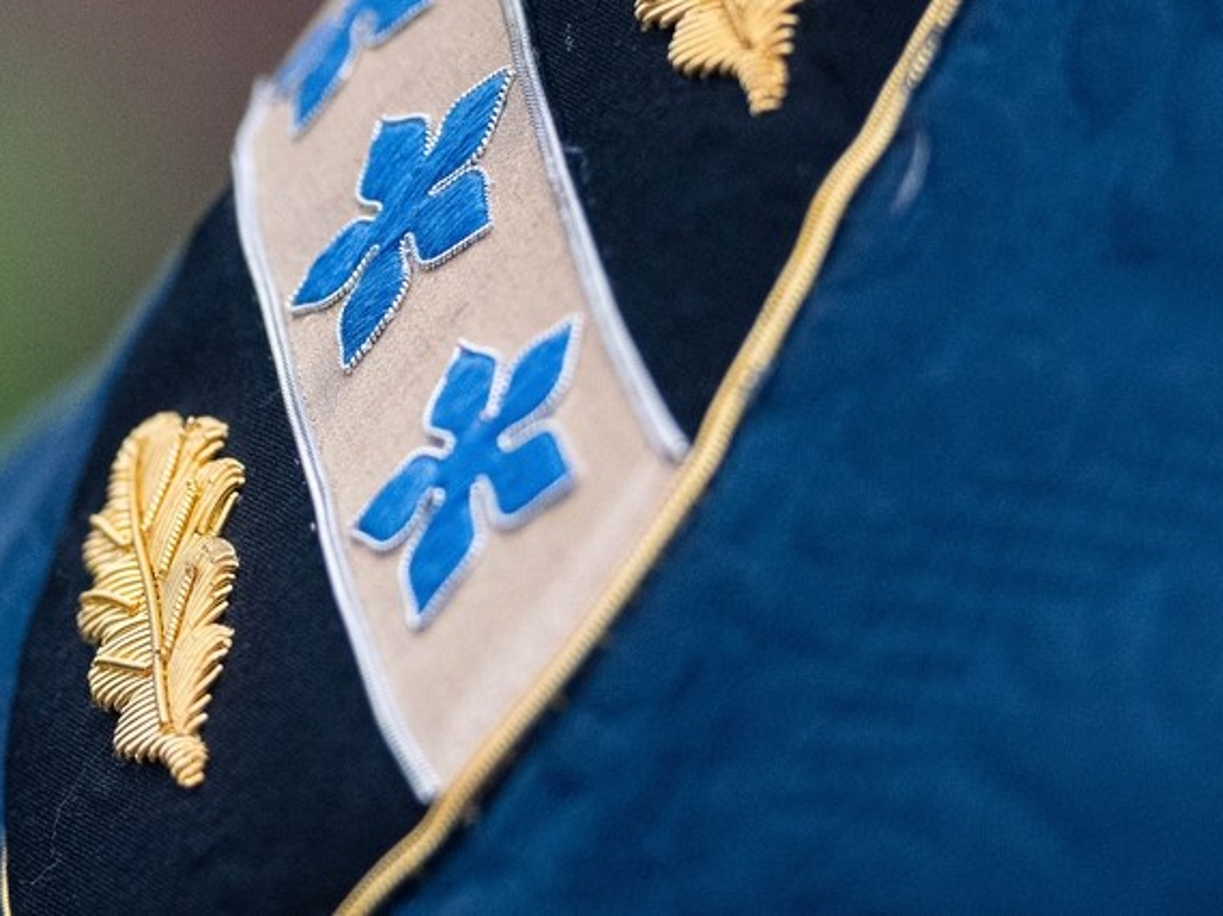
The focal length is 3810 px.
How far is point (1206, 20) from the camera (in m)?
0.492
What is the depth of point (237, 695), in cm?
55.1
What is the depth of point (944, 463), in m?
0.480
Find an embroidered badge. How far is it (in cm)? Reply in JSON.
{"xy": [160, 592], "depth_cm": 58.4}
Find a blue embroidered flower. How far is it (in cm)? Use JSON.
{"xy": [473, 463], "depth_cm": 52.7}
